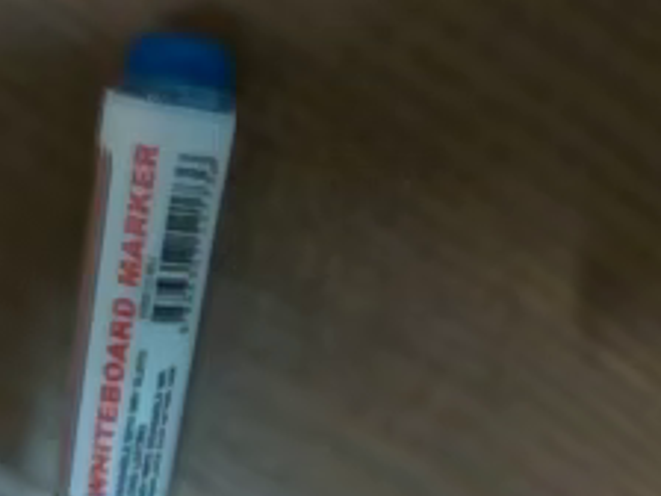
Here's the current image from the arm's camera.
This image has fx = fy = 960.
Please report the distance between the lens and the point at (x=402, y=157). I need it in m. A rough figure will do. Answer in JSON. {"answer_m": 0.13}
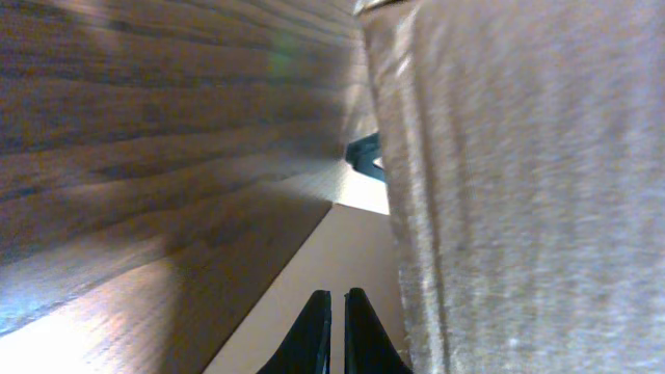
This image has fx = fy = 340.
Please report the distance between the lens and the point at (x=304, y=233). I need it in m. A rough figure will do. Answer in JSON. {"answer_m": 0.23}
